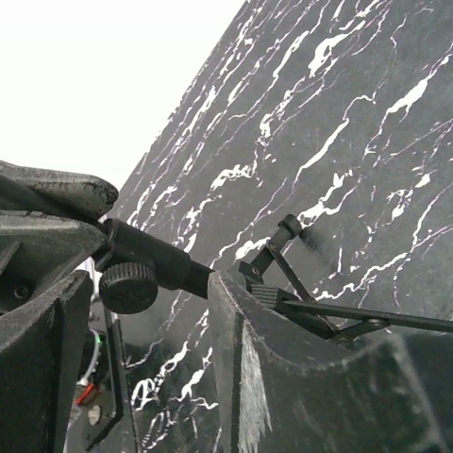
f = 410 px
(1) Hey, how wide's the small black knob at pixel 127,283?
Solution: approx. 2.1 cm
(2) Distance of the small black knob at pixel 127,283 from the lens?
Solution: approx. 14.8 cm
